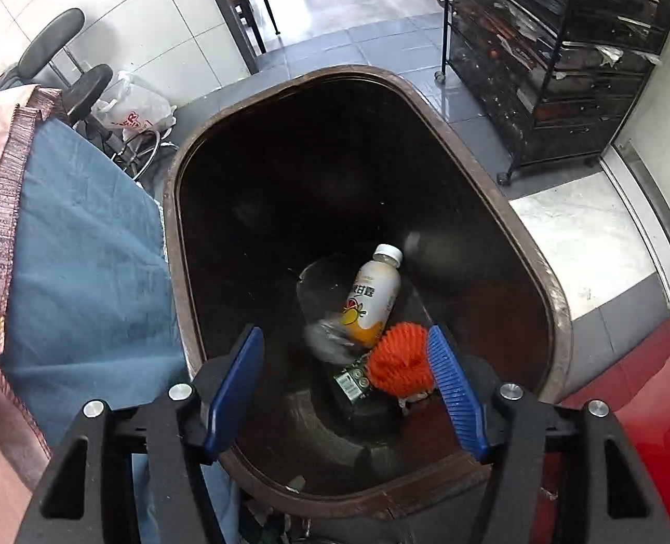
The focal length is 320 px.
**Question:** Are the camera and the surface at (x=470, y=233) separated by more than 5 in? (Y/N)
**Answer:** Y

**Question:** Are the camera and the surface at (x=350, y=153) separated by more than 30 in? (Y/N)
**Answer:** N

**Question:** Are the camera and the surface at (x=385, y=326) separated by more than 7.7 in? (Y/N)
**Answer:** Y

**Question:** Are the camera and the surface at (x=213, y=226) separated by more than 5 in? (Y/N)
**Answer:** Y

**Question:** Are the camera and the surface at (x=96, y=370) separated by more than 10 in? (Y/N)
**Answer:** N

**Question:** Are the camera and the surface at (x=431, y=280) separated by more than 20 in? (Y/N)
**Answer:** N

